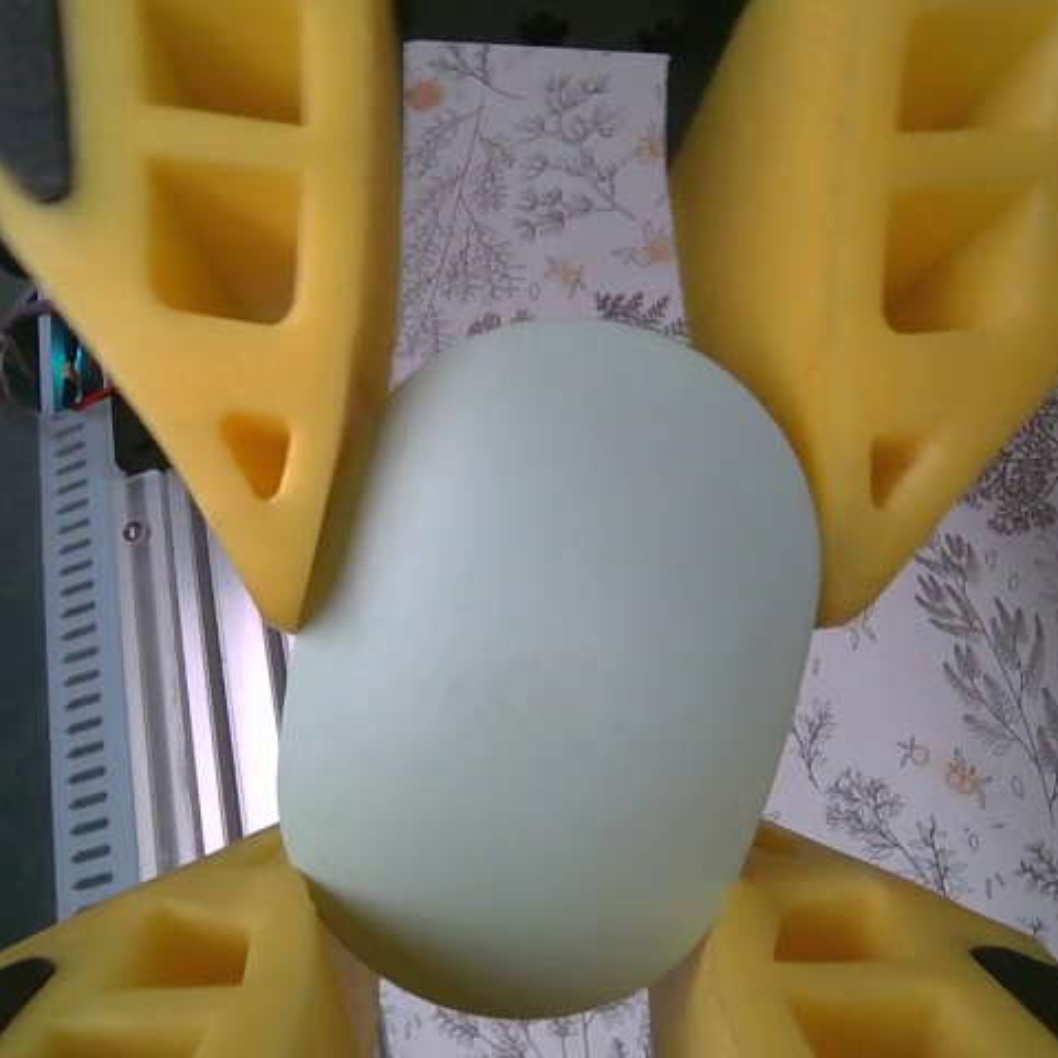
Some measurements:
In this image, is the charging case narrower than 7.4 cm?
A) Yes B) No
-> A) Yes
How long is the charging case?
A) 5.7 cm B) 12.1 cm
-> A) 5.7 cm
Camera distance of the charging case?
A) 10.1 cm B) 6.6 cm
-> B) 6.6 cm
